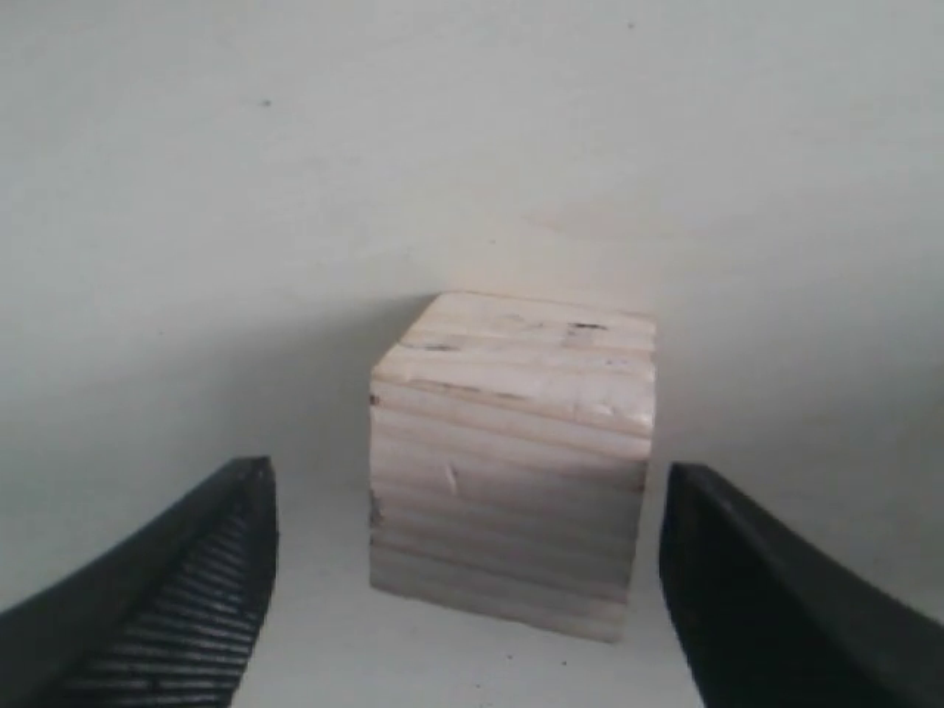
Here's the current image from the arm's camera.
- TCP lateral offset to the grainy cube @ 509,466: Right: 6 millimeters.
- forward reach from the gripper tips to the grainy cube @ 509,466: 12 millimeters.
